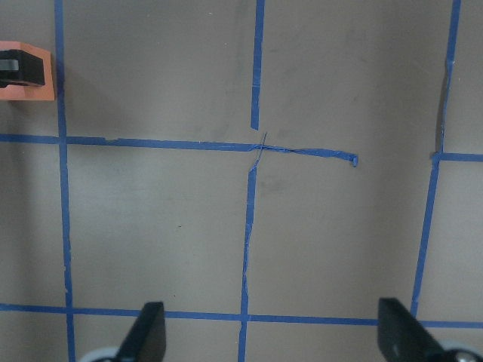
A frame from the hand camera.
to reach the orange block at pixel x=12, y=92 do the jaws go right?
No
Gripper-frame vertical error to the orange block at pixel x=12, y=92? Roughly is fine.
Up by 0.13 m
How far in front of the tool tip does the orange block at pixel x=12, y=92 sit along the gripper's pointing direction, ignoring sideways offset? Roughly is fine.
0.24 m
